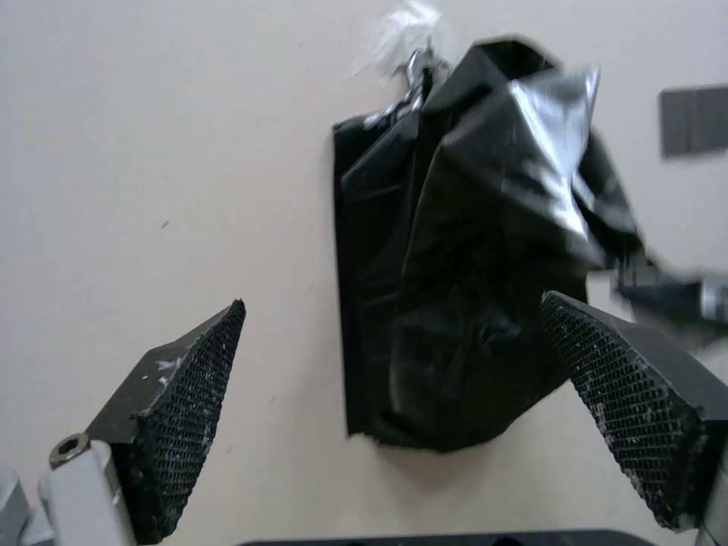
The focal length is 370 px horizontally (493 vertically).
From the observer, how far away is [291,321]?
51.5 centimetres

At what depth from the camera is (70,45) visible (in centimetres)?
45.6

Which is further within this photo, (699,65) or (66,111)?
(699,65)

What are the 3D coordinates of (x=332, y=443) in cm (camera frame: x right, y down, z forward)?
(-4.3, 17.4, 51.7)

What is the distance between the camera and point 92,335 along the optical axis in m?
0.468

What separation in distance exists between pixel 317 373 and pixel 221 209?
0.214m

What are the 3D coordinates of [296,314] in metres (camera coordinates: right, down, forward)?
(-0.092, 0.039, 0.516)

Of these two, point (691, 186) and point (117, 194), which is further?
point (691, 186)

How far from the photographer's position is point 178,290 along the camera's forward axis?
490 millimetres

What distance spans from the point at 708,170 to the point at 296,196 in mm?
686

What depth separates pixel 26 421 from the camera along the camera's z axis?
17.77 inches

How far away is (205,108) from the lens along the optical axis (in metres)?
0.494

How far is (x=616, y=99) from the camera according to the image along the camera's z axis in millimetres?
592

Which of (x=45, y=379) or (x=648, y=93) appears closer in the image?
(x=45, y=379)

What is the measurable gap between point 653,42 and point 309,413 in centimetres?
70.2

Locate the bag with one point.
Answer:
[500,228]

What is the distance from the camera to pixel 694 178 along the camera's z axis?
2.015 ft

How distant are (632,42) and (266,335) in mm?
671
